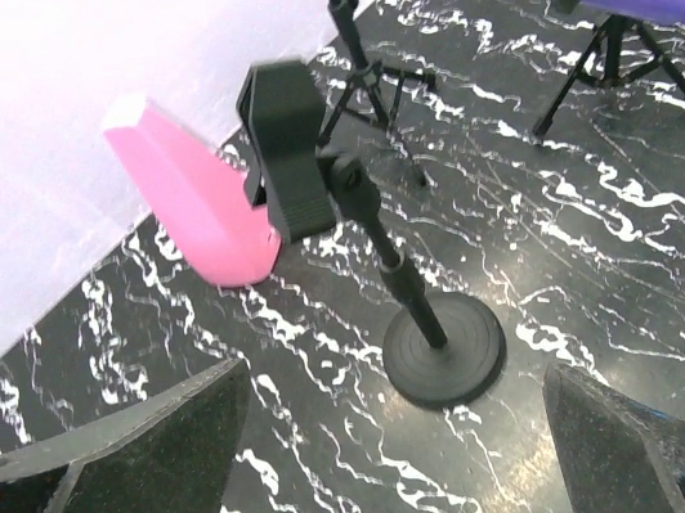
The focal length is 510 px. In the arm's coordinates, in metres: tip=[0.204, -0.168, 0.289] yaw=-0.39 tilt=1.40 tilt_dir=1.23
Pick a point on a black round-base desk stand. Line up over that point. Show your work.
Black round-base desk stand: pixel (444, 345)
Where the gripper would land: (503, 508)
Offset right in the image ~ -0.036 m
Offset up in the image ~ 0.131 m
Image right, in the arm's axes = (cos(yaw), sin(yaw)) = (cos(-0.39), sin(-0.39)) = (0.925, -0.380)
Image up, in the arm's axes = (-sin(yaw), cos(yaw)) = (0.380, 0.925)
Move = offset right * image right + offset up * image up = -0.036 * (0.925, -0.380) + 0.131 * (0.380, 0.925) = (0.016, 0.135) m
New position = tip + move = (0.204, -0.168) + (0.016, 0.135) = (0.220, -0.033) m
Distance to move = sqrt(0.016**2 + 0.135**2) = 0.136 m
Lined up before the move (within 0.02 m)? 0.136 >= 0.02, so no
